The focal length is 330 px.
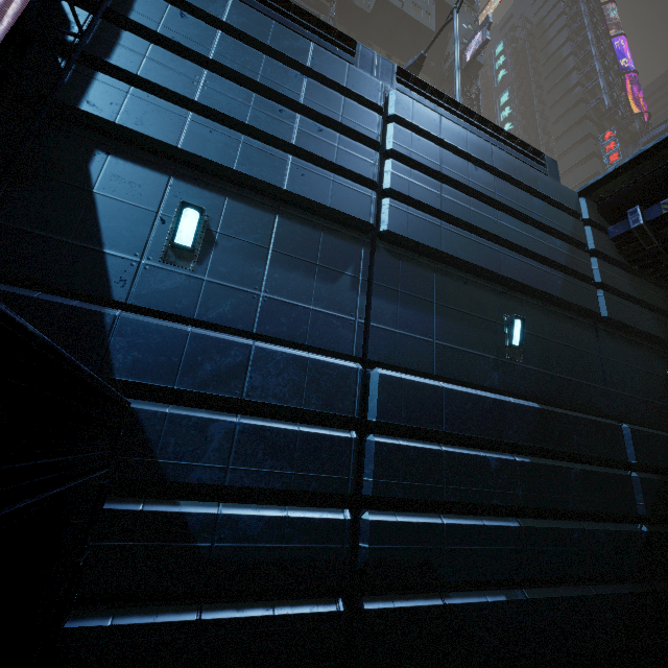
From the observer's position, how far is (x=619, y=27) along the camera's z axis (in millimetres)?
48781

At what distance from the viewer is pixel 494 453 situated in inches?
211

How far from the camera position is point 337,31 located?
7.23 meters

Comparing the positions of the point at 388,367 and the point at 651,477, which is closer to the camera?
the point at 388,367

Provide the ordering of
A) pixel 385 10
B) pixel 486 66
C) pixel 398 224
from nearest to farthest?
pixel 398 224
pixel 385 10
pixel 486 66

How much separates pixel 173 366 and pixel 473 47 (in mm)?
39596

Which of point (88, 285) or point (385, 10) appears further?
point (385, 10)

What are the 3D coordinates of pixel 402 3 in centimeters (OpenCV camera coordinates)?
(598, -2888, 2920)

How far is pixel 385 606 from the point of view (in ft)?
13.0

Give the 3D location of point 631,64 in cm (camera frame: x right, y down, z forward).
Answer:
(4093, -3706, 4588)

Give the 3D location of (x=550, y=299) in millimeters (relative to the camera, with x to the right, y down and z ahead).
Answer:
(4651, -751, 7172)

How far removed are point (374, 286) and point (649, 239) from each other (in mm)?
7618

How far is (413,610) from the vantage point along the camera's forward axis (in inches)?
161

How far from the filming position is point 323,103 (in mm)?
5926

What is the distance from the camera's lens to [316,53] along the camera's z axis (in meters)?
6.23

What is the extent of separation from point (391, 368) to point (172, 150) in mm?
4490

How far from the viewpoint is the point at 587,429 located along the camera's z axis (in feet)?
20.8

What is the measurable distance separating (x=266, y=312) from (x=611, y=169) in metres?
9.51

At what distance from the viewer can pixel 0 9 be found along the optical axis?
4.10 metres

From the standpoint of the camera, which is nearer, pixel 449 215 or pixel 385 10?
pixel 449 215

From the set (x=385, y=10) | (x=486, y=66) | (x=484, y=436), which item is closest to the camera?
(x=484, y=436)

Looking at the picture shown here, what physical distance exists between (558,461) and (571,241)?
212 inches

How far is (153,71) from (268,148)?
1.81 metres
